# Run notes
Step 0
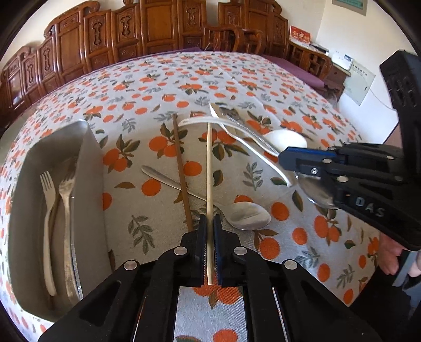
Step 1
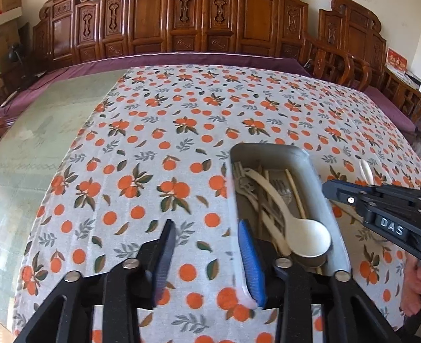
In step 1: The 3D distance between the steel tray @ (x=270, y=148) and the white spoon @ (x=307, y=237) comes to fourteen centimetres.
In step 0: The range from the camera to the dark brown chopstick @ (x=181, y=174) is seventeen centimetres.
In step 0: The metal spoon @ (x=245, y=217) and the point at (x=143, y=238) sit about ten centimetres from each other.
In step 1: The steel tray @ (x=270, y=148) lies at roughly twenty-nine centimetres from the camera.
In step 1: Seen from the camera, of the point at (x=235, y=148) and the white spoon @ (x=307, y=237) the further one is the point at (x=235, y=148).
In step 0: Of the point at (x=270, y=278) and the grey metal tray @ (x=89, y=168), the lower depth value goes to the point at (x=270, y=278).
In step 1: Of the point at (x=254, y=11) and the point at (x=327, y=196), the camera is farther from the point at (x=254, y=11).
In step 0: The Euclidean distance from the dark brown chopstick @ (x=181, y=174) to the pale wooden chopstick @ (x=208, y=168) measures three centimetres.
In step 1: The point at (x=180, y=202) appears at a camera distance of twenty-seven centimetres.
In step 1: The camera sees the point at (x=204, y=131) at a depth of thirty-eight centimetres.
